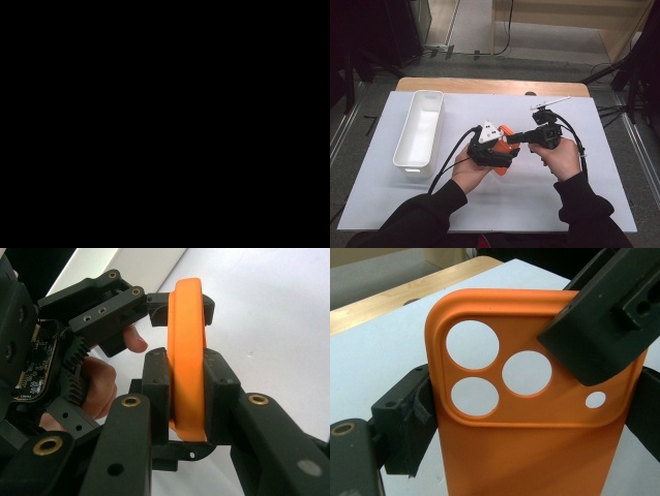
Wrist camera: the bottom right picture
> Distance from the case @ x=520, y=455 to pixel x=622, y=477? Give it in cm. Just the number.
15.0
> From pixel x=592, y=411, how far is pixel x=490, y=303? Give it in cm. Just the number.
5.4
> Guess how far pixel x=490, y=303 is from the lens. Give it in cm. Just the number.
6.9
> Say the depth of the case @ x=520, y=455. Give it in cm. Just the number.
9.3
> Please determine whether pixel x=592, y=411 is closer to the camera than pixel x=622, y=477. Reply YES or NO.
YES.
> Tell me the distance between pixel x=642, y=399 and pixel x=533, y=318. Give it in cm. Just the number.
5.1
